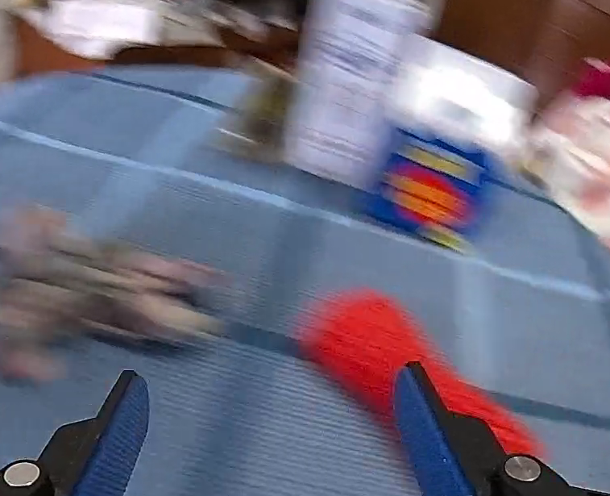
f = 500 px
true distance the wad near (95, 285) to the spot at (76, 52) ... 1059 mm.
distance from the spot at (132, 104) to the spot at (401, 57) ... 203 mm.
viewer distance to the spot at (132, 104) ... 353 mm.
